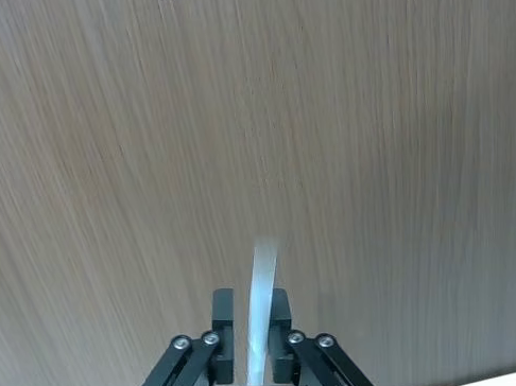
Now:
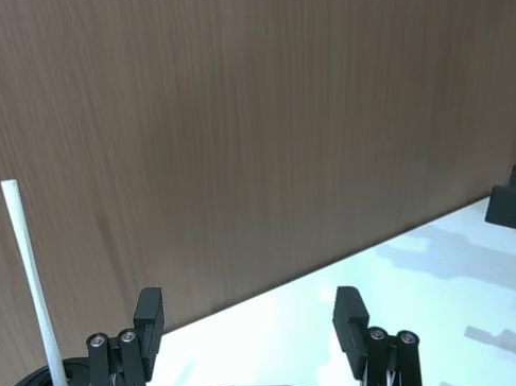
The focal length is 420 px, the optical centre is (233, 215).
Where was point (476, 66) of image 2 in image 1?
out of view
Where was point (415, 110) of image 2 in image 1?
out of view
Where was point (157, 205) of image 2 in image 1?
[360, 265]
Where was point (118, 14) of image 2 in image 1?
[337, 41]
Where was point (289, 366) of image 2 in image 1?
out of view
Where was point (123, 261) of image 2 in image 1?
[313, 325]
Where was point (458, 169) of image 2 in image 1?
out of view
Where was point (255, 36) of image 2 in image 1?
out of view
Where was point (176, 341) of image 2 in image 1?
out of view
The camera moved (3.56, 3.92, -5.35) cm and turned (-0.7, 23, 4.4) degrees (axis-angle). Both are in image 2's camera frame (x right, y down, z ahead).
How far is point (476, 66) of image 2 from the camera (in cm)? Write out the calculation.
Match in image 1: out of view, so can't triangulate
Depth by eye ≈ 49.1 cm
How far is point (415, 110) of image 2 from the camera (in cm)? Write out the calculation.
Match in image 1: out of view, so can't triangulate
Depth by eye ≈ 47.5 cm
